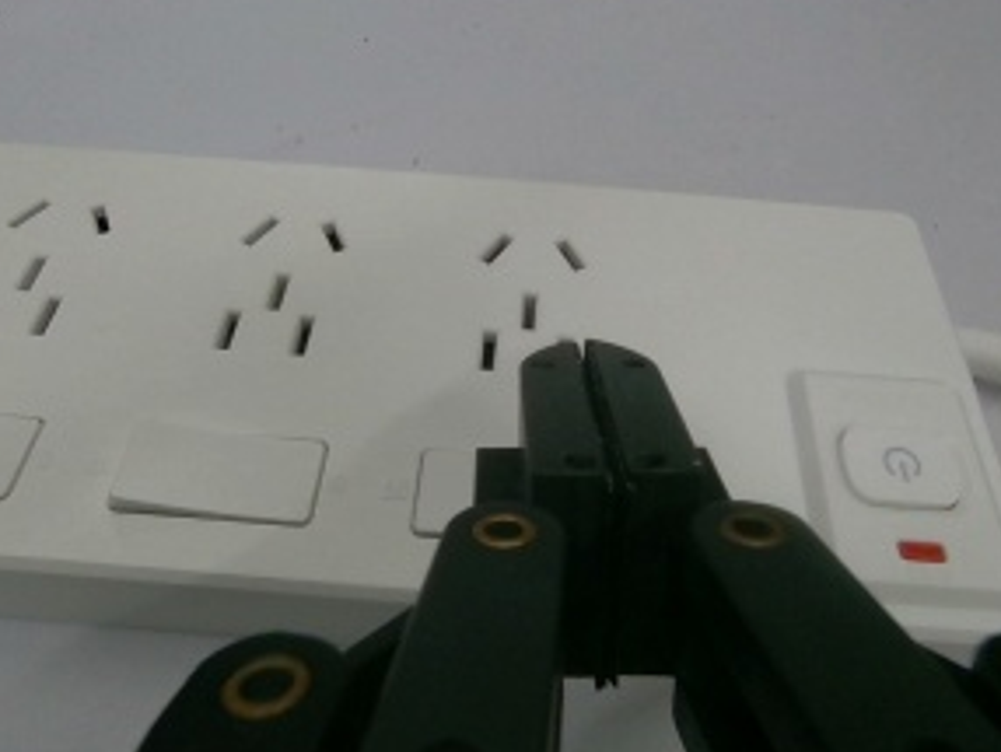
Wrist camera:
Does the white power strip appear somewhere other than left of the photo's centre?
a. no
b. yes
a
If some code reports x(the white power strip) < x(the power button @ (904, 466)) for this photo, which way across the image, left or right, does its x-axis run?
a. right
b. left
a
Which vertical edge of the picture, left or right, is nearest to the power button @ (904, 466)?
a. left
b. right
b
